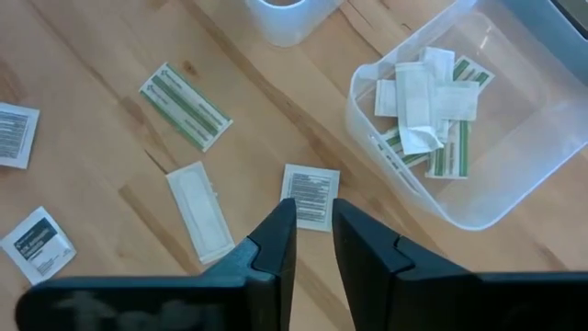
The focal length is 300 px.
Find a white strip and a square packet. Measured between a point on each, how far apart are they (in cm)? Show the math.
White strip: pixel (199, 211), depth ≈ 27.5 cm
Square packet: pixel (310, 195), depth ≈ 27.5 cm
Gap in the image plane ≈ 10.4 cm
Depth gap = 27.5 − 27.5 = 0.0 cm
Distance = √(gap in the image plane² + depth gap²) = √(10.4² + 0.0²) = 10.4 cm
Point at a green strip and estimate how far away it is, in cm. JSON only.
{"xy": [184, 105], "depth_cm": 28.1}
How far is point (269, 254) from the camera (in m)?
0.066
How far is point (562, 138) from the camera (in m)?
0.283
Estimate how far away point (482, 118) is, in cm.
28.3
